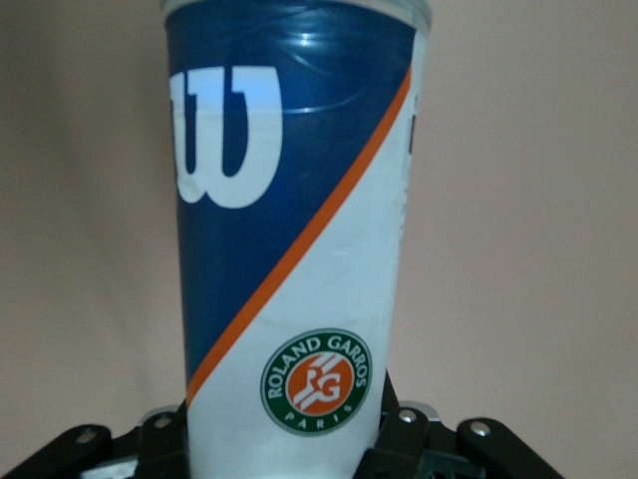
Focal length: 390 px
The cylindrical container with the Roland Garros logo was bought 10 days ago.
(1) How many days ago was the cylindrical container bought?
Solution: The container was bought 10 days ago.
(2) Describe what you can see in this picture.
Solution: A tall cylindrical container with a printed label stands upright in the middle of the view, with its top cut off by the edge of the picture. Black mechanical parts with metal screws are at the bottom on both sides of it. Behind everything is a plain, softly lit surface.
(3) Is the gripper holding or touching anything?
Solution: The gripper appears to be holding the cylindrical Wilson container between its black jaws.
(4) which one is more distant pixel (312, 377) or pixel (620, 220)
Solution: Pixel (620, 220).
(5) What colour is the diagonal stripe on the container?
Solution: Orange
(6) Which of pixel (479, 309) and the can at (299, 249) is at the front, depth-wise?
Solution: The can at (299, 249).
